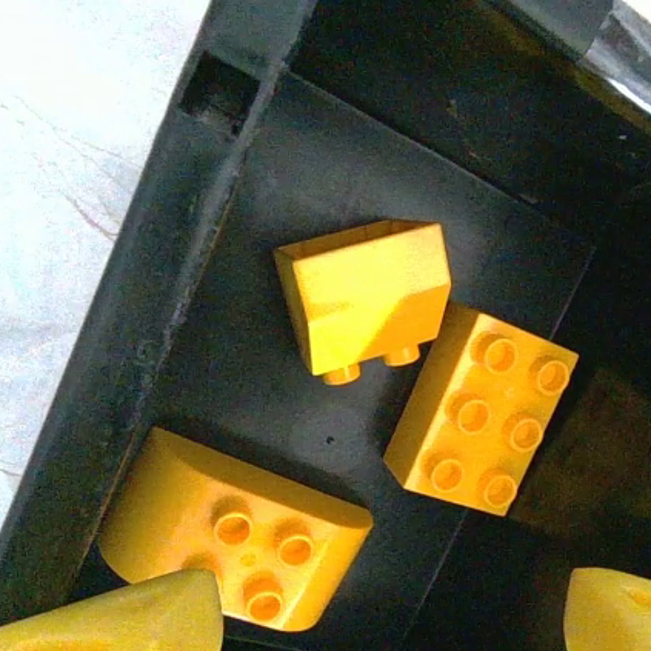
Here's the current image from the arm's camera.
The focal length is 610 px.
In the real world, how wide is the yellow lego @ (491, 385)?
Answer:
35 mm
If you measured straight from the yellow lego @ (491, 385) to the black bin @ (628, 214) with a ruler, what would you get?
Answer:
51 mm
